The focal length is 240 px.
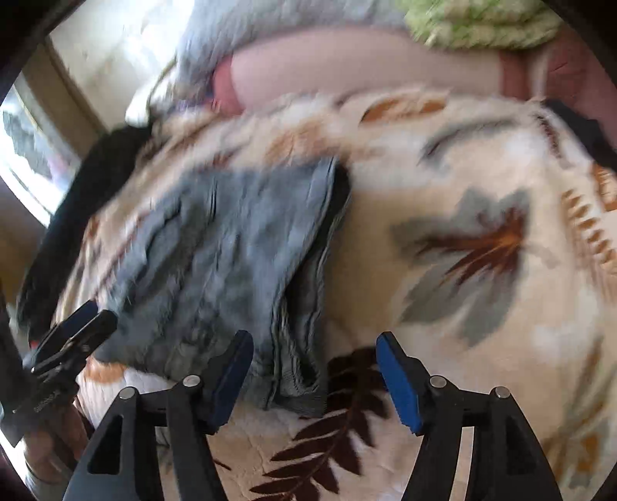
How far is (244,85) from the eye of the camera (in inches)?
17.48

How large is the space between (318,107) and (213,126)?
302 mm

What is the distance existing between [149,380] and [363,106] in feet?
1.604

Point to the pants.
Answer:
(231, 261)

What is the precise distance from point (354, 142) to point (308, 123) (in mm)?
112

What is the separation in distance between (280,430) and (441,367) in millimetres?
114

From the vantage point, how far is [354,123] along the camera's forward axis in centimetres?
29.7

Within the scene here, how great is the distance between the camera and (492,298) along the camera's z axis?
0.135m

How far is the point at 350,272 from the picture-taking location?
0.181 metres

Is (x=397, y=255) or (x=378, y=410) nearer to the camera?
(x=378, y=410)

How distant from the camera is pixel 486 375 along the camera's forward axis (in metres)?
0.112

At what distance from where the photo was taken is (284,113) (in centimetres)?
38.8

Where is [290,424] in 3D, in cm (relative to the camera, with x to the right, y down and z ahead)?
(-1.3, 10.2, 13.2)

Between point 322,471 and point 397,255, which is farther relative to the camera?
point 397,255

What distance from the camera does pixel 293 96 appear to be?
1.428ft

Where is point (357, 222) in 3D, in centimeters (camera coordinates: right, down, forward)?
(4.1, -4.1, 20.3)

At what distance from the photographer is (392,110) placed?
0.982 feet

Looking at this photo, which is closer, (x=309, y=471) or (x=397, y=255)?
(x=309, y=471)
